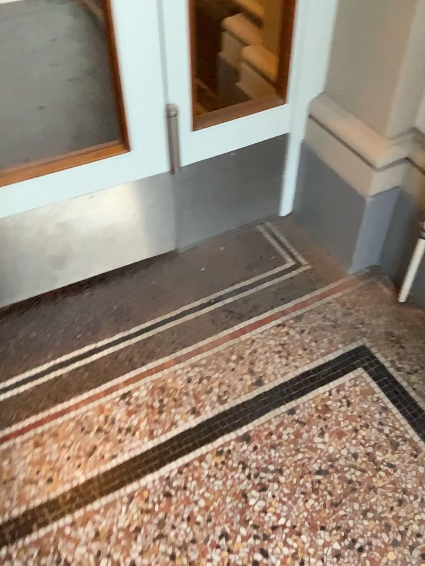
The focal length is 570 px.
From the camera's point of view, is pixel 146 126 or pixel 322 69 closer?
pixel 146 126

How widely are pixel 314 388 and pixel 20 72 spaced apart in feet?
6.55

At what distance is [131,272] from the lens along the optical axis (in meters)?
1.73

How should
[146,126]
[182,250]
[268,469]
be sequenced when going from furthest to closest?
[182,250]
[146,126]
[268,469]

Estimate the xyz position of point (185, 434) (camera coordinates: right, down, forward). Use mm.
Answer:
(-66, 360, 1381)

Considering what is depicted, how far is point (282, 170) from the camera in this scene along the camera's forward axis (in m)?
1.76

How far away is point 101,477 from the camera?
4.30ft

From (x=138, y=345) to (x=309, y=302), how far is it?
0.50 metres

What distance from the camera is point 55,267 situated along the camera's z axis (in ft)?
5.30

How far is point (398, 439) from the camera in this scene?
1370mm

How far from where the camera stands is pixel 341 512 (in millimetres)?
1259

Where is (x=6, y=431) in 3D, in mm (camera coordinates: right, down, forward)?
(-491, 355, 1386)

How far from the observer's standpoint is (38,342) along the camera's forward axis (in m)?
1.56

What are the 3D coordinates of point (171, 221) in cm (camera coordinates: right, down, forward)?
(-12, -18, 169)

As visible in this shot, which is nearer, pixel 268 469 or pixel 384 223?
pixel 268 469

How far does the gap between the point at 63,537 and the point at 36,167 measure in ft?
2.76

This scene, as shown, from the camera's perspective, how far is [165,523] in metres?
1.25

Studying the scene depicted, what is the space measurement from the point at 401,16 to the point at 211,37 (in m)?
1.03

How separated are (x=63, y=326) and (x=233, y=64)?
108cm

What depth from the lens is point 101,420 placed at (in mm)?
1404

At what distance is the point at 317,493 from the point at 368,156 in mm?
826

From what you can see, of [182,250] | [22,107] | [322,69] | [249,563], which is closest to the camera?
[249,563]

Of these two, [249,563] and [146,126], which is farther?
[146,126]
